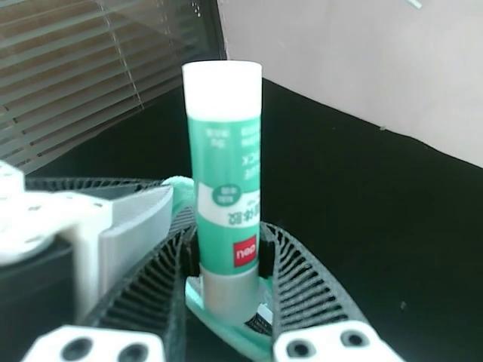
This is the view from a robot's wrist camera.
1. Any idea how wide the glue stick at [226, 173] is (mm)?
22
